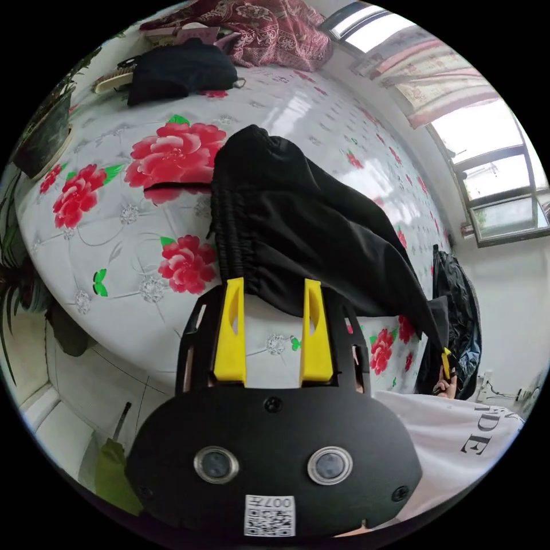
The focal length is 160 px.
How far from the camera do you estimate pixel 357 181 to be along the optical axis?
1.249ft

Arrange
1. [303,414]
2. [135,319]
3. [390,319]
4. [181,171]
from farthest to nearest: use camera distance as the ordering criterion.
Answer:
[390,319] → [181,171] → [135,319] → [303,414]

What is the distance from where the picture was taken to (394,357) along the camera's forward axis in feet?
1.27

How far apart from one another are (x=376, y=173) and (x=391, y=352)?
24.13 inches

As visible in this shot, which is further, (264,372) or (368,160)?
(368,160)

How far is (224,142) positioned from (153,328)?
317 mm

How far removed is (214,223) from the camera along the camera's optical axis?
198 mm

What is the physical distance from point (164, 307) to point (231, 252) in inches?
4.30

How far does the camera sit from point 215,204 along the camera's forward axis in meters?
0.20

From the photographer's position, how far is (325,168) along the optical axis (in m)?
0.32

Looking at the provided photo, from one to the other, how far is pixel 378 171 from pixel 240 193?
0.60m

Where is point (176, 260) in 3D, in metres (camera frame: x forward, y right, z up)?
(0.181, -0.127, 0.024)

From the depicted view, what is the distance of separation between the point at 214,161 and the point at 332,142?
389 mm

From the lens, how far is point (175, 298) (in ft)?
0.57

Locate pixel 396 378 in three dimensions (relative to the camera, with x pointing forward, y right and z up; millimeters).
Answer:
(394, 403, -336)

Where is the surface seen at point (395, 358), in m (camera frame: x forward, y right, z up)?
(0.389, 0.370, -0.248)

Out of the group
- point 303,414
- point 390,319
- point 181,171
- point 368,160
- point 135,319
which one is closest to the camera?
point 303,414

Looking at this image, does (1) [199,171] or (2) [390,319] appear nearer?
(1) [199,171]

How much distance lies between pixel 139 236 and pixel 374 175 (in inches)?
26.85

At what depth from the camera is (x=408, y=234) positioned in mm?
497

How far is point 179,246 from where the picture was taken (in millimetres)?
185

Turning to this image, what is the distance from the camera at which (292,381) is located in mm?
229

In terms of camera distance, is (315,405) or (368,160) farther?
(368,160)
